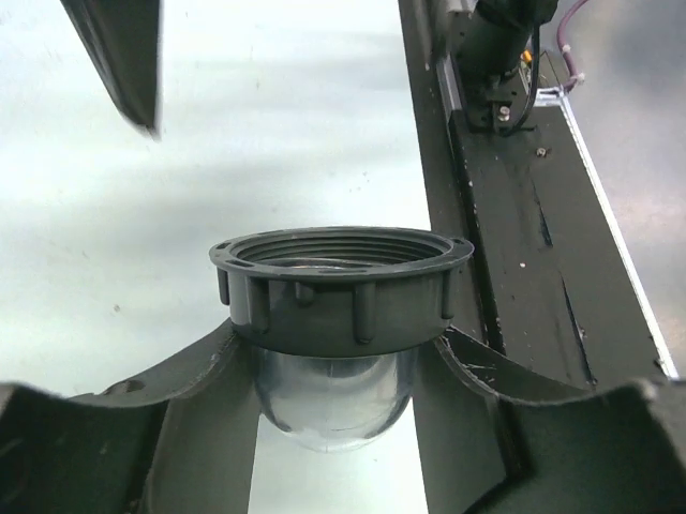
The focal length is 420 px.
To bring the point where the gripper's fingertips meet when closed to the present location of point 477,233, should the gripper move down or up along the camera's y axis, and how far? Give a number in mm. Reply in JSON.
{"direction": "up", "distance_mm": 39}

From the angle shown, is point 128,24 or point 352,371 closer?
point 352,371

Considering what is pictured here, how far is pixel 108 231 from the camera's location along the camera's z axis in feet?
1.119

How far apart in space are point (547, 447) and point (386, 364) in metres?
0.046

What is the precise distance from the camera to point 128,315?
307mm

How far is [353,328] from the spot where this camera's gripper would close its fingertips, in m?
0.066

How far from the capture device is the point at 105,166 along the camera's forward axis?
1.230 ft

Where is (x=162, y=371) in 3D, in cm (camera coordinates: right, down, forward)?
(-4.1, 2.5, 9.3)

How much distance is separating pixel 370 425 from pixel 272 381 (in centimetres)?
2.5

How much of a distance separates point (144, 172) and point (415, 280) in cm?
35.5

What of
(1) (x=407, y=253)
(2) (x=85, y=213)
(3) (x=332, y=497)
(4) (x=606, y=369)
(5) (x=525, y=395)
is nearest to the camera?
(5) (x=525, y=395)

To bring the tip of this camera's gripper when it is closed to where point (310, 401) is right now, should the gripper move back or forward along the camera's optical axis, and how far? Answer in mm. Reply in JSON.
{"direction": "back", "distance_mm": 55}

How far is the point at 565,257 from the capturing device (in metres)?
0.341

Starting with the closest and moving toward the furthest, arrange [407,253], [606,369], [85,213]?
[407,253] → [606,369] → [85,213]

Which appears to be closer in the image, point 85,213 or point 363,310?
point 363,310

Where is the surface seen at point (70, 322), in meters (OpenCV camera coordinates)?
(-0.198, 0.046, 0.302)

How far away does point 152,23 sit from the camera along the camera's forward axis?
5.27 inches

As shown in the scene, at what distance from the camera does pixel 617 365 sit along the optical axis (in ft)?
0.968

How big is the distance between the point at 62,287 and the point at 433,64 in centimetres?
42.7

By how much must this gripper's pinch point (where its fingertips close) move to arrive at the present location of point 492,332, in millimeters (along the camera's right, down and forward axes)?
(111, 37, 164)

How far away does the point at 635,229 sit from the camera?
360 mm

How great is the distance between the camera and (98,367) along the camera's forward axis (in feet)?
0.941

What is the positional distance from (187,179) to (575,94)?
15.92 inches

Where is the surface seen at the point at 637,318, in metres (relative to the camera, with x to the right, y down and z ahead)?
(0.219, 0.045, 0.315)

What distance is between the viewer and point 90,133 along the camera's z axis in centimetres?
39.4

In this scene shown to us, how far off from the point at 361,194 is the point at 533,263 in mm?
153

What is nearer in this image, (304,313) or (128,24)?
(304,313)
